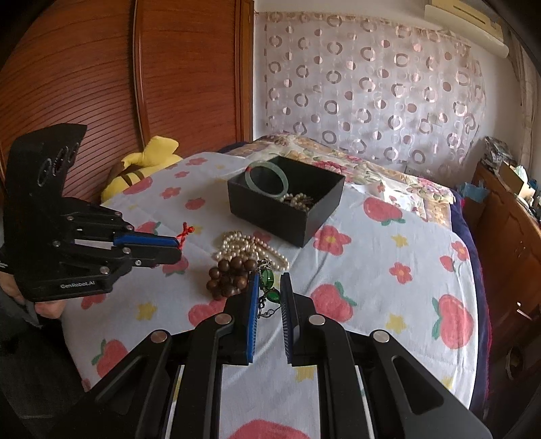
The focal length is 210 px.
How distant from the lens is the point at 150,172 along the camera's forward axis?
0.672 meters

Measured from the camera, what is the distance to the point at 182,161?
1.648ft

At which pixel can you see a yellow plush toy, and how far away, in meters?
[142,167], 0.682 meters

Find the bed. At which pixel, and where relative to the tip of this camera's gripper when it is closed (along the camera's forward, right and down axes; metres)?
(389, 270), offset (0.101, 0.151, 0.018)

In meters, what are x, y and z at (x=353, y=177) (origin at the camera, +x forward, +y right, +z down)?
(1.046, 0.455, -0.274)

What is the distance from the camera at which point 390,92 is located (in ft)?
4.439

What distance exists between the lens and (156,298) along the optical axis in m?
0.198

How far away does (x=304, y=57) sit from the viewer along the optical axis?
1.537 metres

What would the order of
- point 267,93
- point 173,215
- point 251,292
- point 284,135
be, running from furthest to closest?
point 267,93 > point 284,135 > point 173,215 > point 251,292

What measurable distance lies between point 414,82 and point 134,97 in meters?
2.079

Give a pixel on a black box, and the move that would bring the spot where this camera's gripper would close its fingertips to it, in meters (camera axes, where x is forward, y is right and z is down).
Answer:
[287, 208], offset (0.108, 0.020, -0.059)

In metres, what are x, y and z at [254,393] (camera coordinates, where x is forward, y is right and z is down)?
(0.130, -0.013, 0.136)

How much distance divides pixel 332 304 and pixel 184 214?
0.831 ft

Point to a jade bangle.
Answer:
[267,177]

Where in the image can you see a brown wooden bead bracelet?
(230, 275)

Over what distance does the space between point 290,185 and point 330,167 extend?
0.867 m

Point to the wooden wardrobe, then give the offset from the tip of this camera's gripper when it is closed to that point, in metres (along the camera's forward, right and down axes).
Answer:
(118,84), offset (0.417, -0.643, -0.645)

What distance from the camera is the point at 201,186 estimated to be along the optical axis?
38.9 cm

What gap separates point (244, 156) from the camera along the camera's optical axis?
3.632 ft

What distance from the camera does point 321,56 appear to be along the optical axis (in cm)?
145.5

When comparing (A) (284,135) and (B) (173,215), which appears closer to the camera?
(B) (173,215)

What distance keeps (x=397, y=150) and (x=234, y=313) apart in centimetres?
214.3

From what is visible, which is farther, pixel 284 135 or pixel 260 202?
pixel 284 135
